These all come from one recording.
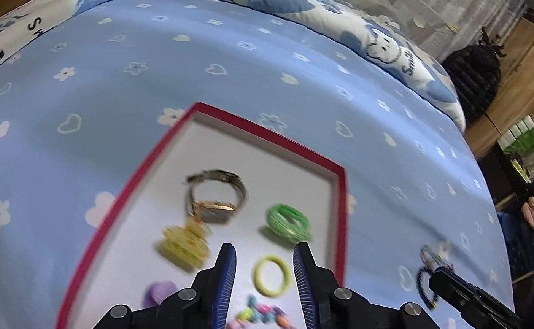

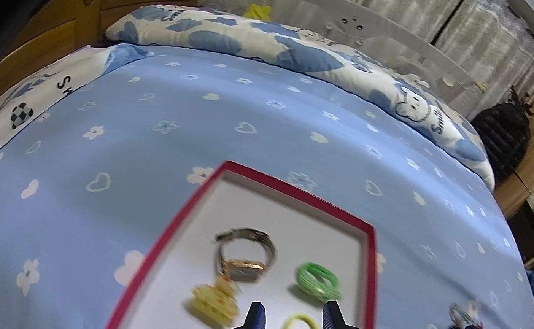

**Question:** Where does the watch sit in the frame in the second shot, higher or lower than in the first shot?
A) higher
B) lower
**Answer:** B)

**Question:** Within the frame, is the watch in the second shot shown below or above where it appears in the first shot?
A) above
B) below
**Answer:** B)

